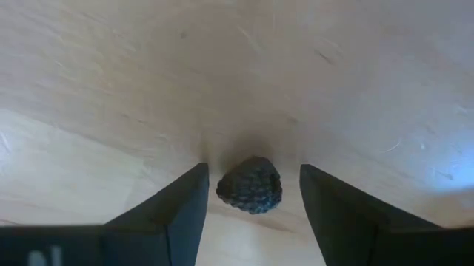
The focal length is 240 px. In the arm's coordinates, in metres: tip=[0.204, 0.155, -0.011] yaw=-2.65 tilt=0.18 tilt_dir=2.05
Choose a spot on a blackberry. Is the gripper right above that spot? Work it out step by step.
Blackberry: pixel (250, 184)
Where the gripper would land: (260, 173)
Gap right in the picture ≈ -0.005 m
Gap up in the picture ≈ 0.001 m
Picture right, in the arm's axes = (cos(yaw), sin(yaw)) = (cos(-2.65), sin(-2.65)) = (-0.882, -0.472)
Picture up, in the arm's axes = (-sin(yaw), cos(yaw)) = (0.472, -0.882)
Move = gap right * picture right + gap up * picture up = -0.005 * (-0.882, -0.472) + 0.001 * (0.472, -0.882) = (0.005, 0.001) m
Goal = tip + move = (0.204, 0.155) + (0.005, 0.001) = (0.209, 0.156) m
Length of the move = sqrt(0.005^2 + 0.001^2) = 0.005 m
Lined up (within 0.02 m)? 0.005 < 0.02, so yes
